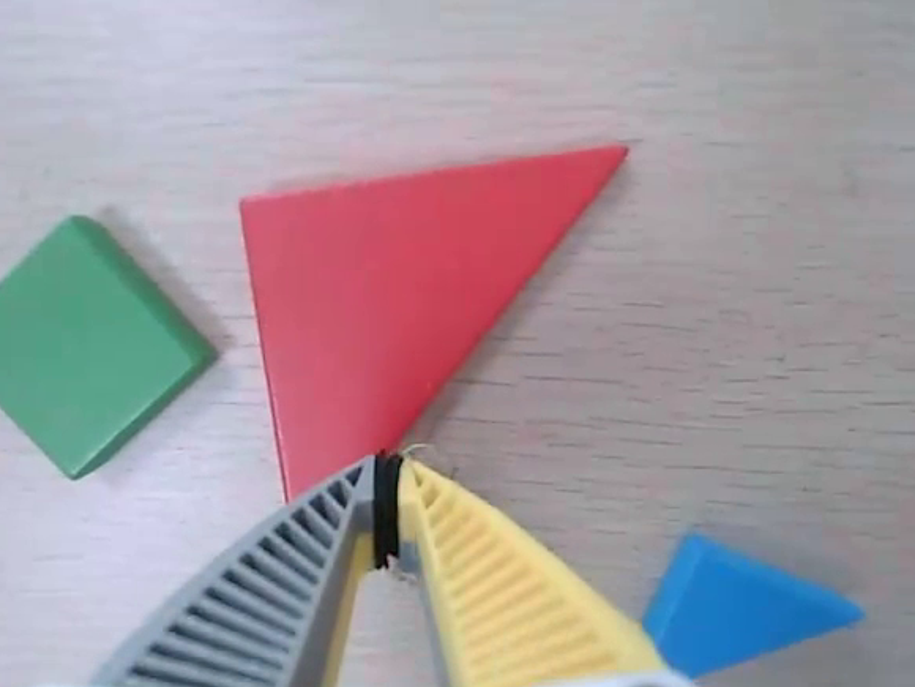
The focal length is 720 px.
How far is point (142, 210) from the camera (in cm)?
13.6
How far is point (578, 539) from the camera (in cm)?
14.2
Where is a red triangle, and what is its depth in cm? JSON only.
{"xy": [393, 292], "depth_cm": 13.2}
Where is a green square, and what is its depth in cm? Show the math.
Pixel: (74, 345)
Endpoints: (9, 271), (148, 420)
Apparent size = √((148 − 9)² + (420 − 271)²) = 204 px
Physical size ≈ 3.6 cm
Depth = focal length × physical size / apparent size = 720 × 3.6 / 204 = 12.7 cm
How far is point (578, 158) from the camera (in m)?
0.125
